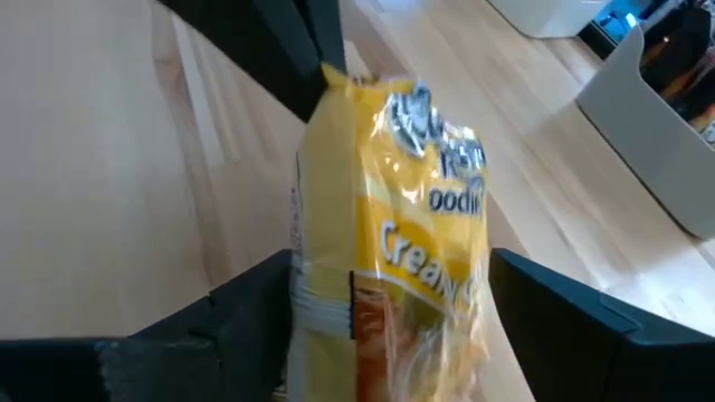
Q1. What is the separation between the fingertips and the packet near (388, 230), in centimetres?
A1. That's about 3.1 centimetres.

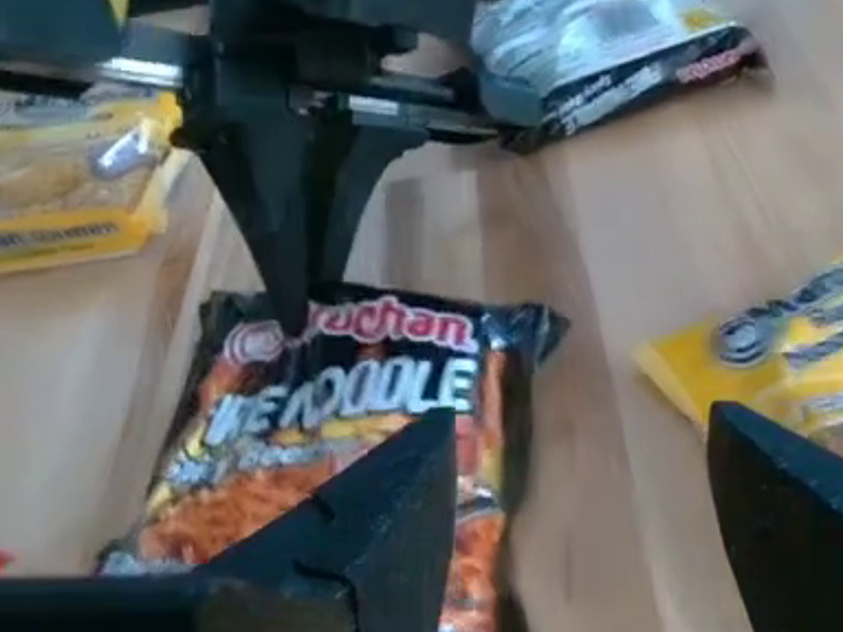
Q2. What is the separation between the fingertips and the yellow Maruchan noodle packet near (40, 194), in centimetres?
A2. That's about 31.6 centimetres.

